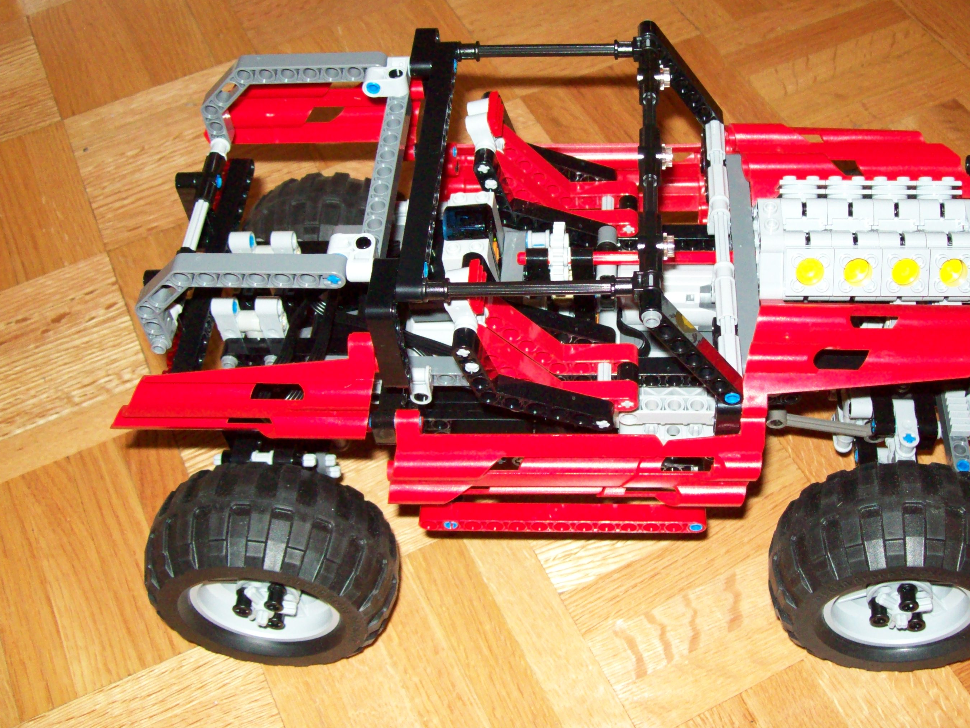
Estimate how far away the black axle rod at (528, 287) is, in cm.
37.0
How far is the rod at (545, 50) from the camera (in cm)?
44.0
